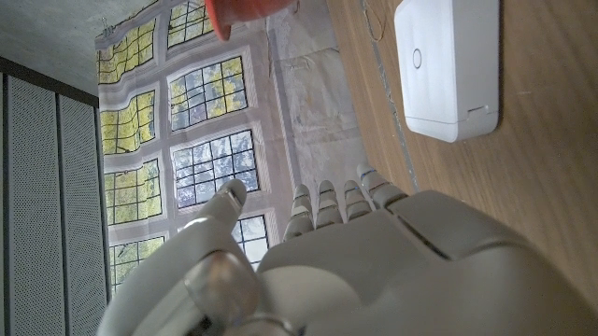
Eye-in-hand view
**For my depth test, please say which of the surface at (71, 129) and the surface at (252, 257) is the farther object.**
the surface at (71, 129)

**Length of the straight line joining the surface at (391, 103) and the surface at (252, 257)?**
~46.3 cm

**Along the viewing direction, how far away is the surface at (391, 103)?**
~30.1 cm

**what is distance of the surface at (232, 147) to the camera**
~60.0 cm

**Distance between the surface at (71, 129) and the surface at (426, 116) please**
~178.1 cm

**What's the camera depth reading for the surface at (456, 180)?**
~19.0 cm

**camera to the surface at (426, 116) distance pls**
~16.0 cm

